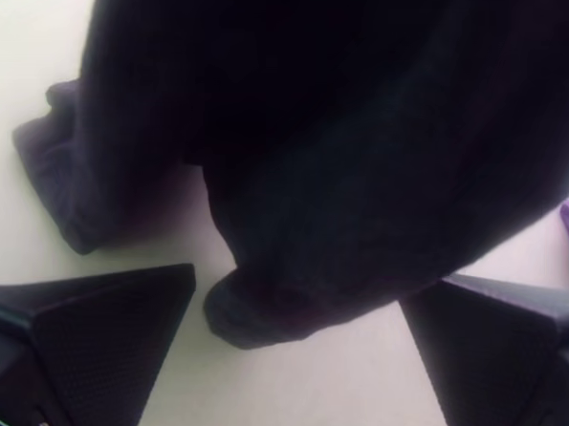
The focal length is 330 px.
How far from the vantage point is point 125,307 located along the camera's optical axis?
6.9 centimetres

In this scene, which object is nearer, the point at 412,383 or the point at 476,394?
the point at 476,394

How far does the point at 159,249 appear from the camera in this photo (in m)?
0.194

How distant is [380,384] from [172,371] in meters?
0.128

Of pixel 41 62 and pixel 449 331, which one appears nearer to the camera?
pixel 449 331

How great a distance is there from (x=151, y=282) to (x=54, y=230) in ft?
0.514

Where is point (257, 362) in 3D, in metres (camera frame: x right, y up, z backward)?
(-0.016, -0.089, -0.180)

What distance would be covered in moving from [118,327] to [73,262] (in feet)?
0.485

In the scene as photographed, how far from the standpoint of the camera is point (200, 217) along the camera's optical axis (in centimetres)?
20.8

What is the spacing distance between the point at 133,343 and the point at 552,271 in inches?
14.36

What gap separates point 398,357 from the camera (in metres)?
0.195

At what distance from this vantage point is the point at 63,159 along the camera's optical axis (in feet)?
0.585

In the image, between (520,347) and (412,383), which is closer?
(520,347)

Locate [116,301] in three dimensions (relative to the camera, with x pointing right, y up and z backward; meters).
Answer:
(-0.037, -0.020, -0.065)

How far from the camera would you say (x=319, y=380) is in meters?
0.181

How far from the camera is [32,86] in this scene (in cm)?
22.0

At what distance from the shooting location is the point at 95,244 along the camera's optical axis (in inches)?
6.81

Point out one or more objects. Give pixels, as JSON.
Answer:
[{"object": "dark shirt", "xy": [374, 181]}]
